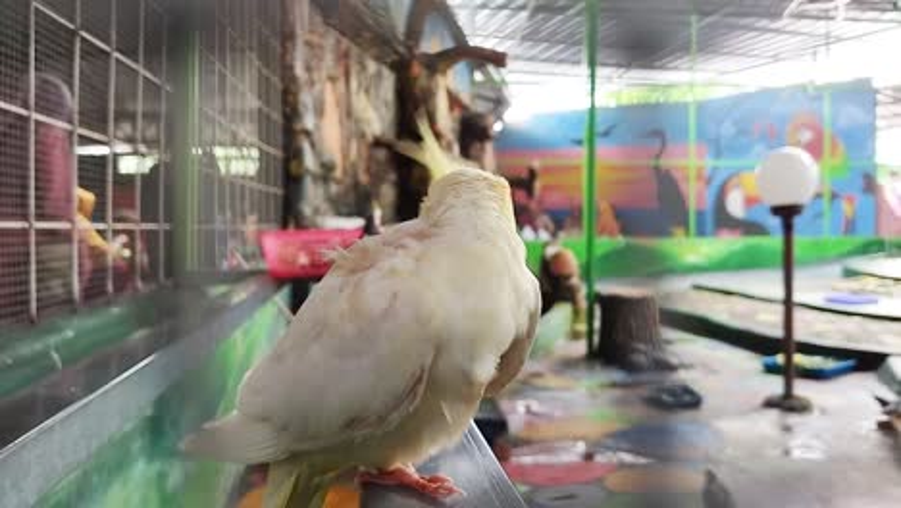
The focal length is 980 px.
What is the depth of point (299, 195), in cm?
249.3
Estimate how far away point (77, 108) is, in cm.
254.8
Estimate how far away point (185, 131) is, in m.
2.39
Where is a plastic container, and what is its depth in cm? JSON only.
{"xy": [811, 366], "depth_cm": 481.2}
